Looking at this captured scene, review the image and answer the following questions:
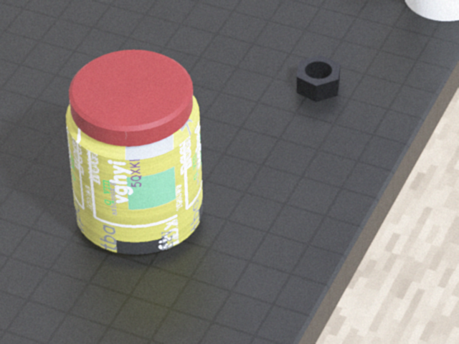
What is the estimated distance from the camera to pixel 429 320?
2221mm

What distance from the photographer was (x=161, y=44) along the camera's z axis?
1.276 m

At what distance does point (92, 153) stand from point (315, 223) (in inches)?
5.78

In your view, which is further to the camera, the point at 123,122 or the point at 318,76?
the point at 318,76

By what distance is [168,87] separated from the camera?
1093mm

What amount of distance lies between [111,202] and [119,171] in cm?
2.5

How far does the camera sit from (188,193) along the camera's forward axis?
1120 mm

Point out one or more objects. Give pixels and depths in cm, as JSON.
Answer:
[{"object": "jar", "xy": [135, 152], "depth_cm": 108.2}]

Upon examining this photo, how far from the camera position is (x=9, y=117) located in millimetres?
1228

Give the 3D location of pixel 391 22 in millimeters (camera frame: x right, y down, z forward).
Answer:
(104, -96, 1287)

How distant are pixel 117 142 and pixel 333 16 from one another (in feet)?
0.865

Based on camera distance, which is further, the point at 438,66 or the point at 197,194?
the point at 438,66

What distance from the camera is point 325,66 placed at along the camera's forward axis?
124.0 cm

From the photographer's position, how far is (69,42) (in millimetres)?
1279

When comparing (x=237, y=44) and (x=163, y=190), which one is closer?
(x=163, y=190)

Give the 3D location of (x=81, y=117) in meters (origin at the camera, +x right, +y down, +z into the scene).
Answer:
(-0.080, -0.029, 1.081)

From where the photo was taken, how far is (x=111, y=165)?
42.76 inches

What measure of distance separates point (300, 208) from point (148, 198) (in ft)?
0.347
